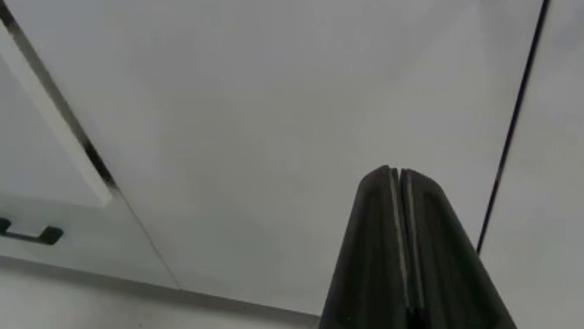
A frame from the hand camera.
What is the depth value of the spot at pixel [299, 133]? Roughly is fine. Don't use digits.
forty-three centimetres
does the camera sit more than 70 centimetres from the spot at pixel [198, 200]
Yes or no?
no
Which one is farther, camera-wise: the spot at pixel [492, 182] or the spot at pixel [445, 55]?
the spot at pixel [492, 182]
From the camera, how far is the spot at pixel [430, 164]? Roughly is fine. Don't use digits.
forty-one centimetres
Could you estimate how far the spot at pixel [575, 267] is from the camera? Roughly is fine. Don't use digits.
forty-six centimetres
